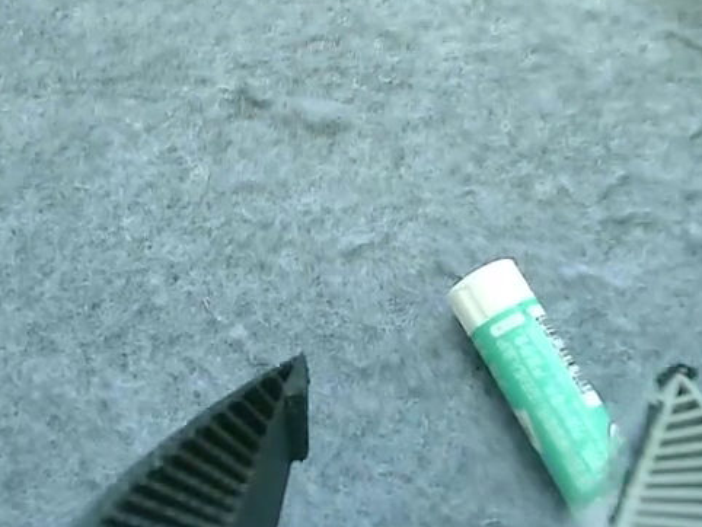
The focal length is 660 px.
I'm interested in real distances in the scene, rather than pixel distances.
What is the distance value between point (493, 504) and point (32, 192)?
17.8cm

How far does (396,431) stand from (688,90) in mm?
127

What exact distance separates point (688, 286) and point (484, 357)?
58 millimetres

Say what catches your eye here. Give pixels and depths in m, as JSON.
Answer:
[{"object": "cylindrical glue stick", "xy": [538, 383], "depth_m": 0.161}]

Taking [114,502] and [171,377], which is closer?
[114,502]

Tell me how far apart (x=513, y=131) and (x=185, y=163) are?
10.5 cm

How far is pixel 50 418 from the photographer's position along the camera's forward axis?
198 millimetres

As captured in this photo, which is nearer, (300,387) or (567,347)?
(300,387)

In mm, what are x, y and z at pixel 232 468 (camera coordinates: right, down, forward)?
(-18, 31, 99)

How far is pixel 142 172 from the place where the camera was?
0.218 metres

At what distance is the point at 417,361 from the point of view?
0.603 ft

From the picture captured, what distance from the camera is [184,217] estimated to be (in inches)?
8.28

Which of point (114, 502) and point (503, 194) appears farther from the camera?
point (503, 194)

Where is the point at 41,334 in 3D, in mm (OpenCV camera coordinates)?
(-99, 23, 207)

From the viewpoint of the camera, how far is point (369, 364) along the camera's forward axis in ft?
0.609

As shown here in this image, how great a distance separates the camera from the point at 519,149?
0.197 metres

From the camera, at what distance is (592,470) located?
5.99 inches

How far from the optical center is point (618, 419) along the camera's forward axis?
0.171 meters
